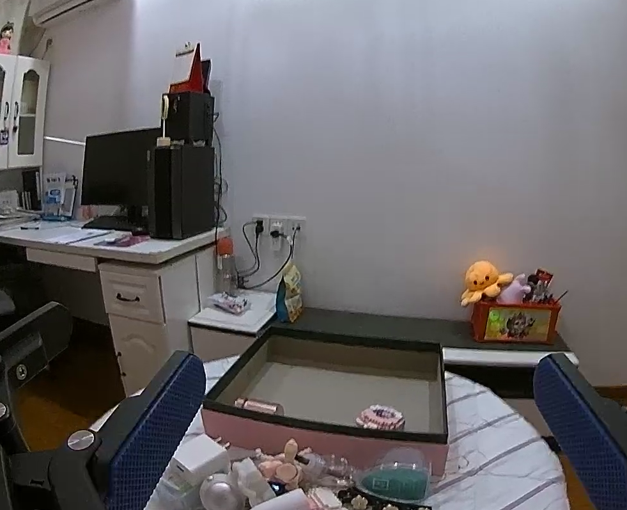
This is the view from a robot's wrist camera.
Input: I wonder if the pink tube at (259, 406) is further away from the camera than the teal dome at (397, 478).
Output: yes
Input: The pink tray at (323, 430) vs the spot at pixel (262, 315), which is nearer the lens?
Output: the pink tray at (323, 430)
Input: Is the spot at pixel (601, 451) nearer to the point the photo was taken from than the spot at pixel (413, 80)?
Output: yes
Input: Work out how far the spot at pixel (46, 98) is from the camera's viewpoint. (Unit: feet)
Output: 6.5 ft
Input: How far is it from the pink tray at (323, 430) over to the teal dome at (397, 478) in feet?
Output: 0.3 ft
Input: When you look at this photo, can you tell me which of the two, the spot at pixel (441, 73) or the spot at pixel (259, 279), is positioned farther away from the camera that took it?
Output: the spot at pixel (259, 279)
